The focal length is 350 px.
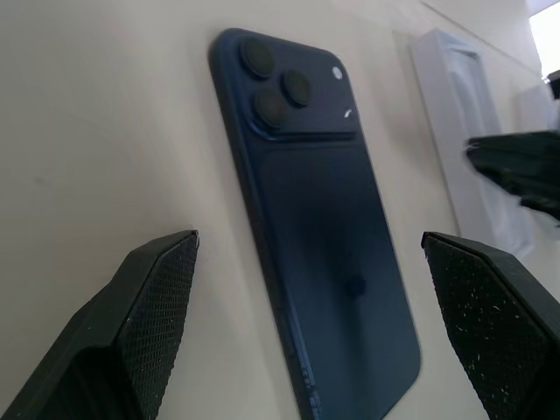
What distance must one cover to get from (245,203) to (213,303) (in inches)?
1.45

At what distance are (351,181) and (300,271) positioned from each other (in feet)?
0.184

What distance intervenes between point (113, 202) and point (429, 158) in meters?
0.219

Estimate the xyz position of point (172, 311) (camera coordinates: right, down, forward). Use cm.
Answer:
(-2.5, 2.3, 7.9)

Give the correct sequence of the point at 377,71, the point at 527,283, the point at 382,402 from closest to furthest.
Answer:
the point at 527,283 < the point at 382,402 < the point at 377,71

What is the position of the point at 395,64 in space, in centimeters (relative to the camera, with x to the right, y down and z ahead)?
(8.1, -10.4, 23.8)

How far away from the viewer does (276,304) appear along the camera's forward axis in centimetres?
11.9

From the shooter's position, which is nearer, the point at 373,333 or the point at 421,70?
the point at 373,333

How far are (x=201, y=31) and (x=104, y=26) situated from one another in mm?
36

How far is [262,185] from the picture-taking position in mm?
118

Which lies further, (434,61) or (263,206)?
(434,61)

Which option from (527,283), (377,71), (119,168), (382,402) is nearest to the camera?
(527,283)

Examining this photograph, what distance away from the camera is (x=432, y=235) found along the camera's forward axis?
0.097 metres

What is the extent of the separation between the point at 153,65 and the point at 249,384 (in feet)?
0.350

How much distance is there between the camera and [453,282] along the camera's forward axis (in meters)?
0.084

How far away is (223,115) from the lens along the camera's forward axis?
0.399 ft

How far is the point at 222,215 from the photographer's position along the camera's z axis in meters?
0.117

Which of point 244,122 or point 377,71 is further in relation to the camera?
point 377,71

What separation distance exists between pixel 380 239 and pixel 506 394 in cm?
10.3

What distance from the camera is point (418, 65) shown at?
254mm

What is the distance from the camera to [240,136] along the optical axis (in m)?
0.116

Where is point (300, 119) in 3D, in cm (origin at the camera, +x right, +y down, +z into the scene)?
(0.8, -3.8, 13.9)

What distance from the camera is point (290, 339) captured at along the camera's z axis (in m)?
0.117
